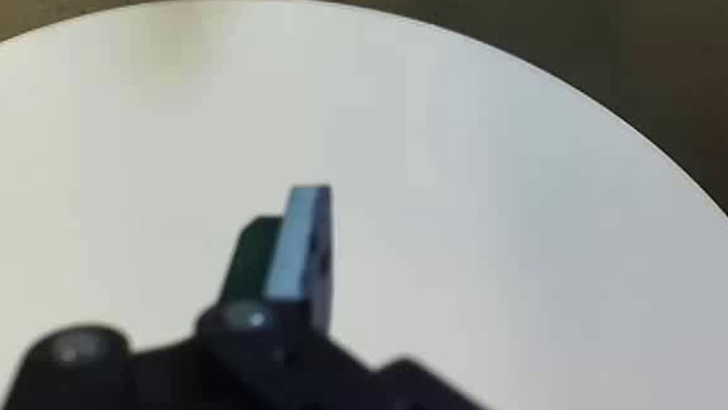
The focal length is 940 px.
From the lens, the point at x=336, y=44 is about 50.9 cm away.
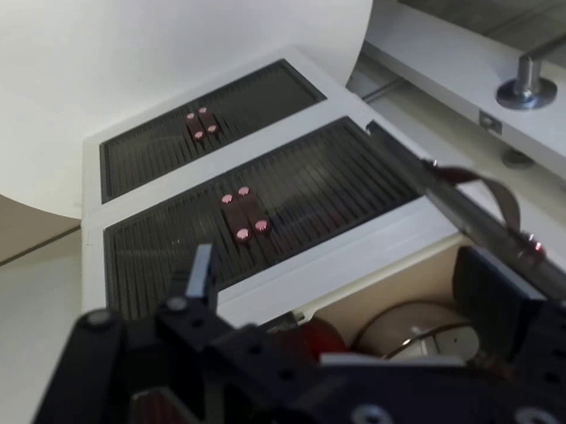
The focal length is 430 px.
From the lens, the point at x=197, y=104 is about 80.1 cm away.
